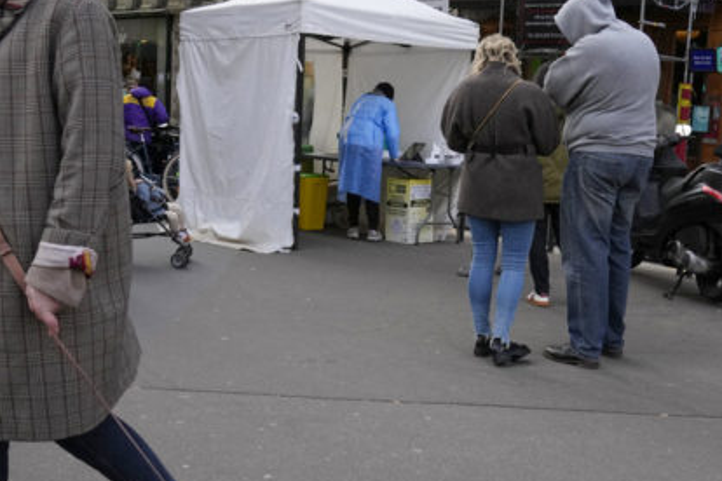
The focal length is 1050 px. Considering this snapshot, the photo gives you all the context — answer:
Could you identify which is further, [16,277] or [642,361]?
[642,361]

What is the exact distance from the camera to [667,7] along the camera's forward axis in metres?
20.2

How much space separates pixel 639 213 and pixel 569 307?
8.42 ft

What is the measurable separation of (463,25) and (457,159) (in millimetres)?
1452

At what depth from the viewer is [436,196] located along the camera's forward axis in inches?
454

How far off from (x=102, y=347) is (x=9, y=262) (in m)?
0.32

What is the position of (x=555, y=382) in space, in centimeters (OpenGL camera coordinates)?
(102, -74, -543)

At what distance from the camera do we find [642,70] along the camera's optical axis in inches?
226

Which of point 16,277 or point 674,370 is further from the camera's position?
point 674,370

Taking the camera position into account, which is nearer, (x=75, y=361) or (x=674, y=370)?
(x=75, y=361)

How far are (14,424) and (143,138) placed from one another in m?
11.4

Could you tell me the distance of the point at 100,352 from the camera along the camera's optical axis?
267cm

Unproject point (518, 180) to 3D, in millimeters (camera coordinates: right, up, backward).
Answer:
(854, 325, -5672)

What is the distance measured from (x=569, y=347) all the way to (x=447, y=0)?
17.9 meters

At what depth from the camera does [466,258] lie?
32.7ft

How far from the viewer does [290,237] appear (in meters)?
10.2

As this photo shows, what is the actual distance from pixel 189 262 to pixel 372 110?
9.85 feet

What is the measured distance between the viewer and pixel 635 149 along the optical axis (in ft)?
19.0

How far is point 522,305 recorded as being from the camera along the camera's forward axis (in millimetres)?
7653

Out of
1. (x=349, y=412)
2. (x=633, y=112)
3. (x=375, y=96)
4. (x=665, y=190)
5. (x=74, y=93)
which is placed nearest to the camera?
(x=74, y=93)

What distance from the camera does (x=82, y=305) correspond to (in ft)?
8.61

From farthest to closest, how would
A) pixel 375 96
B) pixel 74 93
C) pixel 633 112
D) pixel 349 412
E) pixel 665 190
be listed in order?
pixel 375 96 > pixel 665 190 > pixel 633 112 > pixel 349 412 > pixel 74 93

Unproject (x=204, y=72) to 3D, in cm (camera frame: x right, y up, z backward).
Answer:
(-159, 172, -1096)
